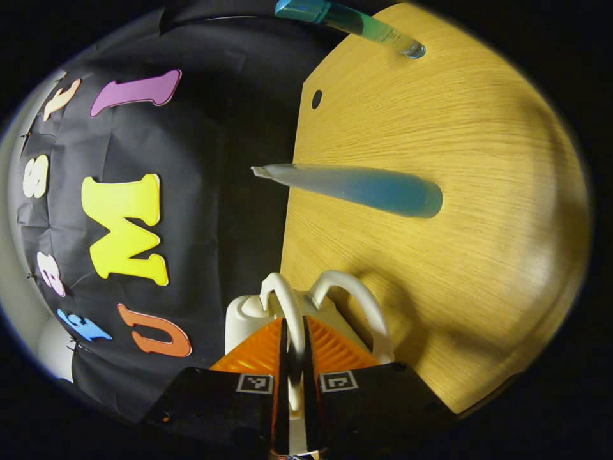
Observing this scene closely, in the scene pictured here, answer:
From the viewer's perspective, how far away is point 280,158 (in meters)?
0.50

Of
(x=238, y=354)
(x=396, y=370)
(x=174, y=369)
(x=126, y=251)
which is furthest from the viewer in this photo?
(x=174, y=369)

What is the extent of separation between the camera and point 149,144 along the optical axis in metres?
0.36

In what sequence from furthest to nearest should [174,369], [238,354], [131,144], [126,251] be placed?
[174,369]
[126,251]
[131,144]
[238,354]

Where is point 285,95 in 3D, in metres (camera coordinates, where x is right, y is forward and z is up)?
(-0.049, 0.439, 0.413)

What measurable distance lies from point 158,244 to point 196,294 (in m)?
0.20

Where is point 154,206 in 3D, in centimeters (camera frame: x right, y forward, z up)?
(-38.3, 41.0, 7.1)

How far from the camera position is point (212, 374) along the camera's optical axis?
0.06 meters

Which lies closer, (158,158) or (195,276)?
(158,158)

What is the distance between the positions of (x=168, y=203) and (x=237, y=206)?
18.3 cm

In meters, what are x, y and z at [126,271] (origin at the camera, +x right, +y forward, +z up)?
(-0.536, 0.425, -0.139)

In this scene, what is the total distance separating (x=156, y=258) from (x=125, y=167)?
30.0cm

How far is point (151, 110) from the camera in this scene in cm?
33.3

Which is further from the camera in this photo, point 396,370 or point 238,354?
point 238,354

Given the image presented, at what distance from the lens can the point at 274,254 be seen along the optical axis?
21.57 inches

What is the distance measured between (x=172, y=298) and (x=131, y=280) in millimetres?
156

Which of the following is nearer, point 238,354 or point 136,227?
point 238,354

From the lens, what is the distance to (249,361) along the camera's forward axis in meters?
0.08

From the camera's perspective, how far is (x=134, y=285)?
44.6cm

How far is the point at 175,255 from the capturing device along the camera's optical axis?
0.46m

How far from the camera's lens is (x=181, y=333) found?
0.53 m

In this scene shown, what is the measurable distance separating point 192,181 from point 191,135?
0.444 feet

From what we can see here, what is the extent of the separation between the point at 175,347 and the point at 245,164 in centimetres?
77.0
